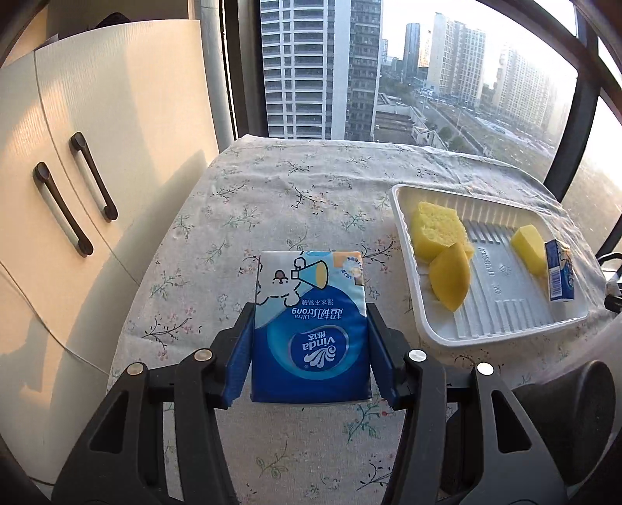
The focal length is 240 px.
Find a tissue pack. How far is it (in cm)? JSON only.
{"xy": [310, 326], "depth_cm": 10.0}
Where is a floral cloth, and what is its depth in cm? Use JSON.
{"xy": [272, 194], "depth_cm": 29.8}
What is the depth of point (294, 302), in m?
0.106
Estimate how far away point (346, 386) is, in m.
0.088
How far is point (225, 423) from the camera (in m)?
0.126
